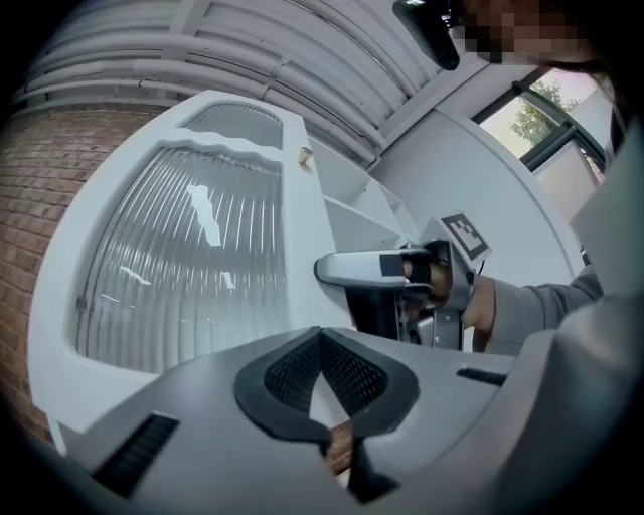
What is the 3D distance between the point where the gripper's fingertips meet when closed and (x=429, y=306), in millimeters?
97

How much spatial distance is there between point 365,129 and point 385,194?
0.650 metres

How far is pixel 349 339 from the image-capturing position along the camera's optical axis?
0.085 meters

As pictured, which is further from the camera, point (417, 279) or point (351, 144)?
point (351, 144)

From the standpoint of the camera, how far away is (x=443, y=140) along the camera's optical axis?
0.861 metres

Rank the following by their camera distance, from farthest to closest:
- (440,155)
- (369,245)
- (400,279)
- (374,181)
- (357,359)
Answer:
(440,155)
(374,181)
(369,245)
(400,279)
(357,359)

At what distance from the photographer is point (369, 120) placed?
1.173m

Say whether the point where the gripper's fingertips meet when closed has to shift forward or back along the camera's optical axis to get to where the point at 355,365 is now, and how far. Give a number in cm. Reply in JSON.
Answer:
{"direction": "back", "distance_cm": 3.9}

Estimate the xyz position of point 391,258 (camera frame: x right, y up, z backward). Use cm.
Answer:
(5.6, -0.1, -11.4)

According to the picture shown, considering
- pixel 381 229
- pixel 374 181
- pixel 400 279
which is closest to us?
pixel 400 279

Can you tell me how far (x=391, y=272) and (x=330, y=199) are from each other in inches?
9.89

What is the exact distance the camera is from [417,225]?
104.1 cm

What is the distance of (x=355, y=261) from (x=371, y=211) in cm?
57.1

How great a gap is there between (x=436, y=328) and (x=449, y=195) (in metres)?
1.196

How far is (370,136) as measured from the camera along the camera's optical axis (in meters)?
0.967

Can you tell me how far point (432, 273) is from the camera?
0.122 metres

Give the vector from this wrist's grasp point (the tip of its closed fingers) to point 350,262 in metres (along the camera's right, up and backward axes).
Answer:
(0.015, 0.049, -0.009)

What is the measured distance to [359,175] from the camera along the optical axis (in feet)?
2.023

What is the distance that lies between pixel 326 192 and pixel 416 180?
0.921 meters

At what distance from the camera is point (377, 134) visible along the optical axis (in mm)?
963

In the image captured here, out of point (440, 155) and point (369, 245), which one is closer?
point (369, 245)

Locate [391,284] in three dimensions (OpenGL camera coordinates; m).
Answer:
(0.053, -0.021, -0.108)

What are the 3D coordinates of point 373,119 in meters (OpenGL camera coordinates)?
(0.517, 1.373, -1.163)

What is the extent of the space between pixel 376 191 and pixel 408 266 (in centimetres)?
60.6

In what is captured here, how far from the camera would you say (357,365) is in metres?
0.070

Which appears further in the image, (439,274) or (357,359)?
(439,274)
